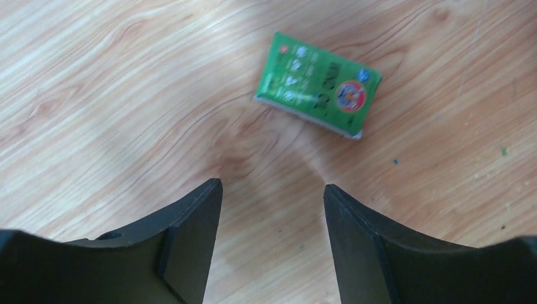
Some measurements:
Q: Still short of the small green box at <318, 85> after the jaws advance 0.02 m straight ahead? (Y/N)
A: Y
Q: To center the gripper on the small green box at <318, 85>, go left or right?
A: Right
